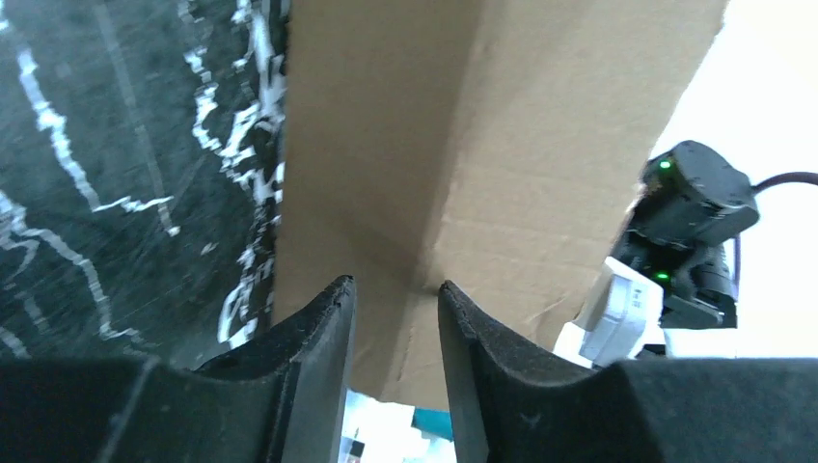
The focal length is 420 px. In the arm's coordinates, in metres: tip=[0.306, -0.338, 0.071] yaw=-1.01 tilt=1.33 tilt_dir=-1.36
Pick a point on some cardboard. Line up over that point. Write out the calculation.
Cardboard: pixel (481, 110)
Where the gripper would land: (254, 248)
Gap right in the picture ≈ 0.045 m
Gap up in the picture ≈ 0.046 m
Picture right, in the arm's axes = (cos(yaw), sin(yaw)) = (cos(-1.01), sin(-1.01)) = (0.532, -0.847)
Picture up, in the arm's axes = (-sin(yaw), cos(yaw)) = (0.847, 0.532)
Move = gap right × picture right + gap up × picture up = 0.045 × (0.532, -0.847) + 0.046 × (0.847, 0.532) = (0.063, -0.014) m
Goal = tip + move = (0.306, -0.338) + (0.063, -0.014) = (0.369, -0.352) m
Distance to move = √(0.063² + (-0.014)²) = 0.065 m
Already lined up (within 0.02 m)? 0.065 ≥ 0.02, so no
